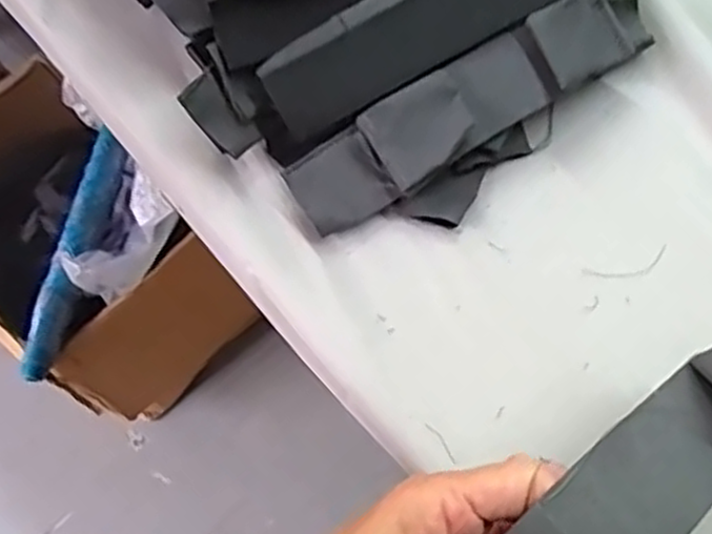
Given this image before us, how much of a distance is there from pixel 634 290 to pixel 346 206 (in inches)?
6.26

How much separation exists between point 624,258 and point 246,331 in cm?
87.1

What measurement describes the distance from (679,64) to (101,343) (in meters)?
0.800

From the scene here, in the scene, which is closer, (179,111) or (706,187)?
(706,187)

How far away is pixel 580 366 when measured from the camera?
0.371m

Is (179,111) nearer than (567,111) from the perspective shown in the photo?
No

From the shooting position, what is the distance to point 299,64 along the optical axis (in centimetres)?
42.9

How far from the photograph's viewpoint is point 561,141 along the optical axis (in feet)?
1.421

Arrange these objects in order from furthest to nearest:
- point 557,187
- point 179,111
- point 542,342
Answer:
1. point 179,111
2. point 557,187
3. point 542,342

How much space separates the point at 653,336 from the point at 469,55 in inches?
7.04

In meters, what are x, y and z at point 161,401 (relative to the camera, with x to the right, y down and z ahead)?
(-0.277, 0.199, 1.160)

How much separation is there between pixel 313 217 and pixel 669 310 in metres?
0.194

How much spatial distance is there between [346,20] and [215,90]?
0.081m

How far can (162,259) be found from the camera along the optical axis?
1001 mm

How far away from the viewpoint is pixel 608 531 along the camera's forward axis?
24.9cm

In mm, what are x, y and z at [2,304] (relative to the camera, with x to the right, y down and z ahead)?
(-507, 62, 1223)

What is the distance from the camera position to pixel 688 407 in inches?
11.57

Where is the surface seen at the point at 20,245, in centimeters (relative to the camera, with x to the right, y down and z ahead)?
(-48.1, -2.4, 123.1)

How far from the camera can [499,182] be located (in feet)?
1.403

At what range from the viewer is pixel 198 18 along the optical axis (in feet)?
1.550

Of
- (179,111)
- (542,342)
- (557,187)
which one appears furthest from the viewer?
(179,111)

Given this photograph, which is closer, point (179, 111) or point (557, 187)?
point (557, 187)

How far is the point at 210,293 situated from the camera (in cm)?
107.3
